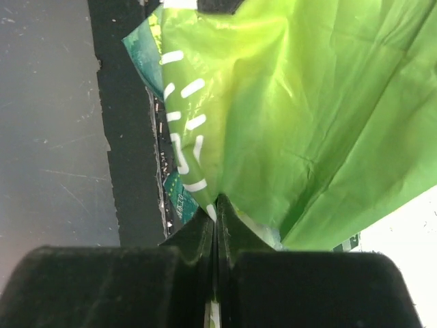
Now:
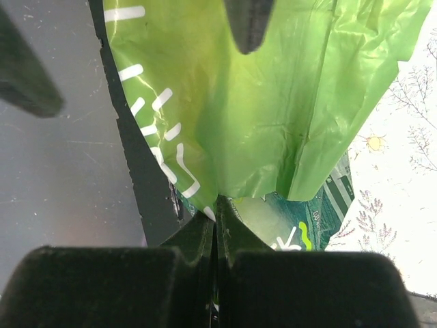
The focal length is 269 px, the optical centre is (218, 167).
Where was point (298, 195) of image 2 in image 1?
moved
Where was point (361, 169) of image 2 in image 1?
[376, 229]
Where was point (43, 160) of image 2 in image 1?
[3, 188]
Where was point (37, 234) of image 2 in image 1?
out of view
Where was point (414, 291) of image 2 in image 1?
out of view
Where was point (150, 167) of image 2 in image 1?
[143, 208]
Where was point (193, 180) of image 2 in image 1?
moved
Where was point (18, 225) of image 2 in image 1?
out of view
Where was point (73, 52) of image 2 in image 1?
[62, 69]
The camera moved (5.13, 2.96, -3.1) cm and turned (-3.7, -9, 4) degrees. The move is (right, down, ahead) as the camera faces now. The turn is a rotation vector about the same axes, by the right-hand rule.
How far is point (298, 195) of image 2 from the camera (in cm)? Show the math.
Match in image 1: it moved, so can't triangulate
Depth: about 14.5 cm
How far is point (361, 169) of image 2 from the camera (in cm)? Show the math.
Match in image 1: (376, 229)
Lens distortion: small
Corrected for the turn = (376, 229) rotated by (3.7, 9, -4) degrees = (441, 203)
Shift in x = 441 - 361 = 80 px
Pixels from centre = 441 - 218 = 223 px
Depth = (focal length * move right - pixels from centre * move ahead) / shift = (269 * 5.13 - 223 * (-3.1)) / 80 = (1379.97 - (-691.3)) / 80 = 2071.27 / 80 = 25.9 cm
